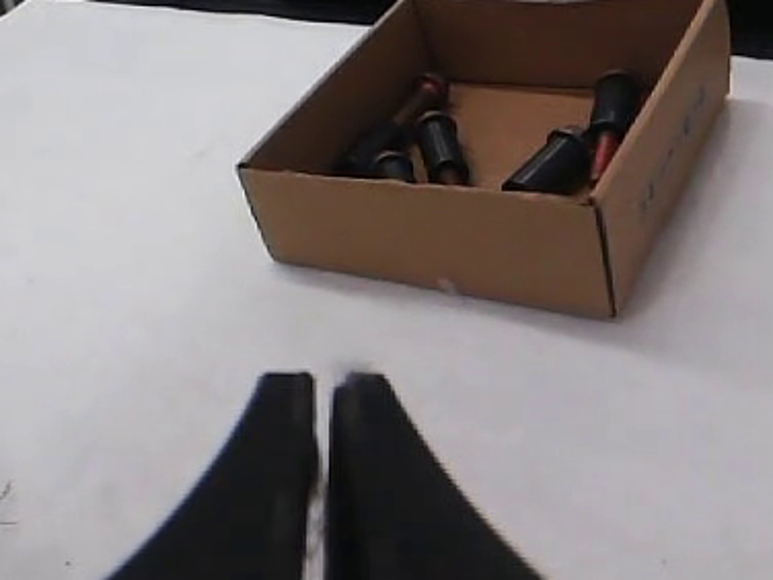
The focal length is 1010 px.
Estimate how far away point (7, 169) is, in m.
0.563
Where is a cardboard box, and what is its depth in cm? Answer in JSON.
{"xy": [523, 60], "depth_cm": 47.5}
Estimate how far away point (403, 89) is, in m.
0.491
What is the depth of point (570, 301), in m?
0.351
